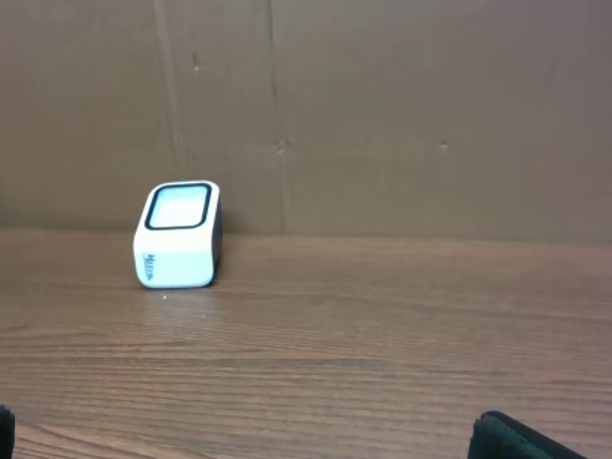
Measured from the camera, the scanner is 20.7 inches away.
